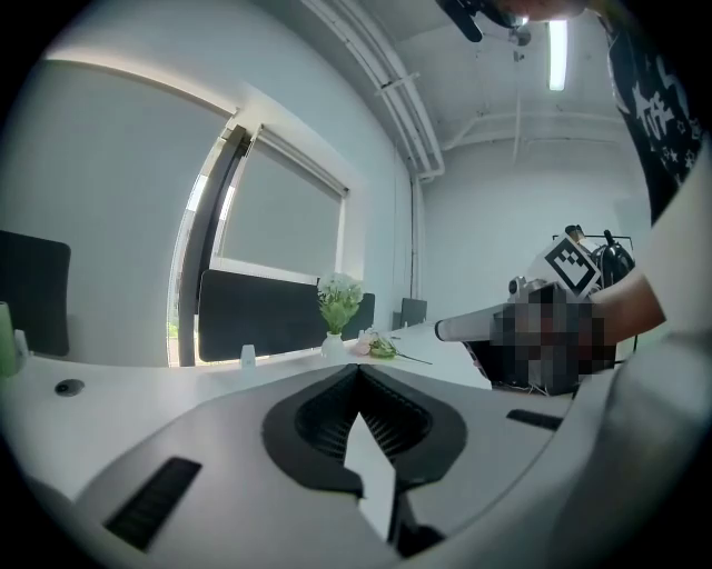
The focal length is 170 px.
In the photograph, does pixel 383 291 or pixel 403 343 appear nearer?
pixel 403 343

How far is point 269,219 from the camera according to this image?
2.293ft

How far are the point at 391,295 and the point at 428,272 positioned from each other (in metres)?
0.921

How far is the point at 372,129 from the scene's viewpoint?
3.711 ft

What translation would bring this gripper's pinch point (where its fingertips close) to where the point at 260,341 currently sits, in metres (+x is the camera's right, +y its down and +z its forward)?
(-0.282, 0.112, 0.327)

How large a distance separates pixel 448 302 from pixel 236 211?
2.099 meters

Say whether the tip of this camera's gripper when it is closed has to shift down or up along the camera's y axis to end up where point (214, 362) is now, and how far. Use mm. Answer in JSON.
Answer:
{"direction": "down", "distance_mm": 148}

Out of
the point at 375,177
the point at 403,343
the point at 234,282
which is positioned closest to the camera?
the point at 234,282

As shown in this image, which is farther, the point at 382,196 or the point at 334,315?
the point at 382,196

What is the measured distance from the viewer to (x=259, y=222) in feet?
2.163

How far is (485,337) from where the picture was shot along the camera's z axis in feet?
0.443

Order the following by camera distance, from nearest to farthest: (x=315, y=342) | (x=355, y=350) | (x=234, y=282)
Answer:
(x=234, y=282), (x=315, y=342), (x=355, y=350)

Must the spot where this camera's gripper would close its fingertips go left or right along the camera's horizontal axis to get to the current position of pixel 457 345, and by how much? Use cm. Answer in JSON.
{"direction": "right", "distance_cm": 53.6}

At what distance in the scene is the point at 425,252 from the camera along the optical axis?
2019mm

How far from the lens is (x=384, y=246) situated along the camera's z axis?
1.256 meters

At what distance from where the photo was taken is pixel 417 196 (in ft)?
6.274

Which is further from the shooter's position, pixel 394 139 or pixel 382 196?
pixel 394 139

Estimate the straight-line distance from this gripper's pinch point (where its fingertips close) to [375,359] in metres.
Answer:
0.517

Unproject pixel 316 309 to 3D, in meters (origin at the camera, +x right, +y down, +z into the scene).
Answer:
(-0.143, 0.091, 0.604)

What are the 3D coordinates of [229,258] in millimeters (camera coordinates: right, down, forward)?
(-491, -104, 564)

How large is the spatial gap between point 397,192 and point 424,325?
1.344m

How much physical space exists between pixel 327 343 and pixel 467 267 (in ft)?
6.533

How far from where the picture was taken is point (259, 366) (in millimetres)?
414

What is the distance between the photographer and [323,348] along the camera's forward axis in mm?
389

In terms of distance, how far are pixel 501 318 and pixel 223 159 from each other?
3.299ft

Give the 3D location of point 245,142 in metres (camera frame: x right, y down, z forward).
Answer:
(-0.538, -0.697, 0.585)

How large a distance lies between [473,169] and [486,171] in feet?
0.615
